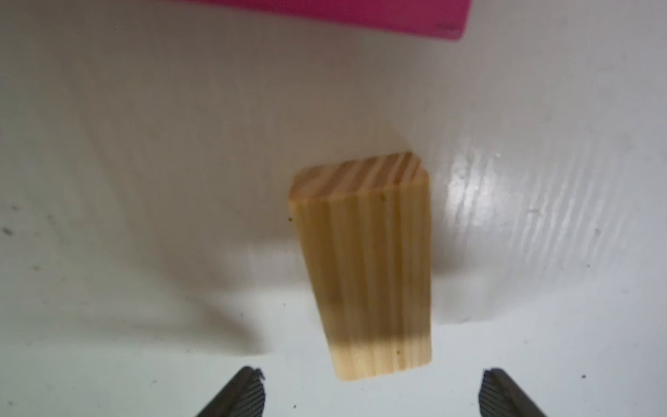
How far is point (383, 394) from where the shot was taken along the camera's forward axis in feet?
0.404

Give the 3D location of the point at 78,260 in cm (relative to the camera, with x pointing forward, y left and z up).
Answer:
(8.6, 6.2, -1.2)

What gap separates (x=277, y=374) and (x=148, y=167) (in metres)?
0.077

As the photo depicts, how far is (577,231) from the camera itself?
8.3cm

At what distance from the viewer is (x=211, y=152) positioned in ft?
0.234

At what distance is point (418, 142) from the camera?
6.9 cm

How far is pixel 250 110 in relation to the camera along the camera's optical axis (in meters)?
0.067

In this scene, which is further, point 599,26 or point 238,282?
point 238,282

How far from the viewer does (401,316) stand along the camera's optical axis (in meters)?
0.078

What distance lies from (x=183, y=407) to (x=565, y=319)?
5.62 inches

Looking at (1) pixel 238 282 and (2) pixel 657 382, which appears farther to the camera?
(2) pixel 657 382

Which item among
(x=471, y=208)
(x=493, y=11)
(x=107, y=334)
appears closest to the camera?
(x=493, y=11)

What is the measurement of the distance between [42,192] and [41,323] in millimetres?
42

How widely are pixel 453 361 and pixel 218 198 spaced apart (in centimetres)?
9.9

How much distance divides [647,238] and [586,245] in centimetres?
2.0

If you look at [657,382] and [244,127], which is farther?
[657,382]

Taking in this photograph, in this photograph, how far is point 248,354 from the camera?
0.351 feet

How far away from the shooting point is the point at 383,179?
6.2cm

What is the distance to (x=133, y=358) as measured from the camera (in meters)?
0.106

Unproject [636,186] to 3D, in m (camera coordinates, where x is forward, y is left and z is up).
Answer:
(0.075, -0.084, 0.006)

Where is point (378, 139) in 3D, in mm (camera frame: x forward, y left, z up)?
(69, -11, 15)

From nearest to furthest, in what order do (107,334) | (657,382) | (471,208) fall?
(471,208) → (107,334) → (657,382)

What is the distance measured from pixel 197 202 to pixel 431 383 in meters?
0.107
